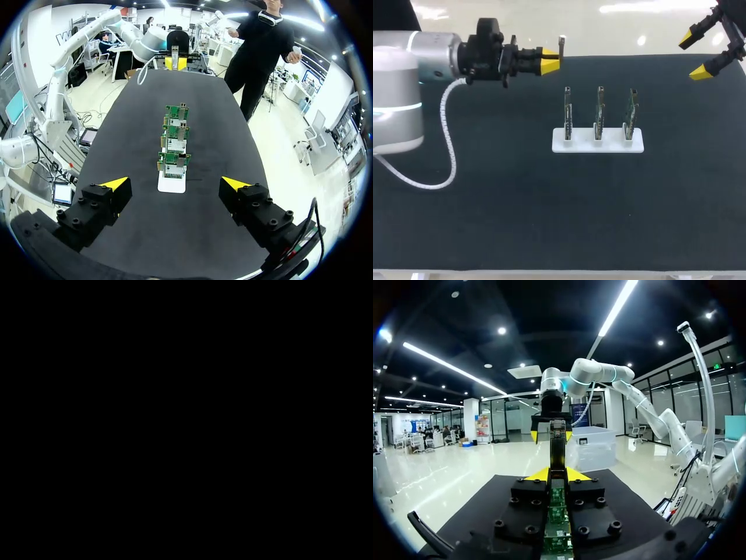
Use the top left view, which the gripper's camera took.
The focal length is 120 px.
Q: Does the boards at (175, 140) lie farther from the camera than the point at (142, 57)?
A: No
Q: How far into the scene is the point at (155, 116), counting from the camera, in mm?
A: 514 millimeters
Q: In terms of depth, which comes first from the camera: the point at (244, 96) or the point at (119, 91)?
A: The point at (244, 96)
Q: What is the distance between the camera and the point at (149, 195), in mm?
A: 314 millimeters
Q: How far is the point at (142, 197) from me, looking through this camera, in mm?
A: 309 millimeters
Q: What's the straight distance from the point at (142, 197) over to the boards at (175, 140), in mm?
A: 188 millimeters
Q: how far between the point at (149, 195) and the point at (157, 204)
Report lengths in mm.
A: 35 millimeters
